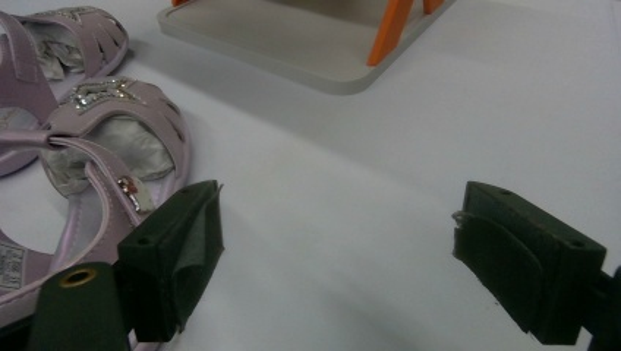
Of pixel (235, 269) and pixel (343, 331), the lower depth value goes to pixel (343, 331).
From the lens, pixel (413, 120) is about 21.3 centimeters away.
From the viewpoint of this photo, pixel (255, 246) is 15.9 centimeters away.
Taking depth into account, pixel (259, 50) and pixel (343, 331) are 22.6 centimeters apart.
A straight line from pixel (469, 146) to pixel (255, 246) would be 14.1 centimeters long.
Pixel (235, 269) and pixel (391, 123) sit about 13.5 centimeters from each other.
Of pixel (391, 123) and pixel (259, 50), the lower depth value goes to pixel (391, 123).
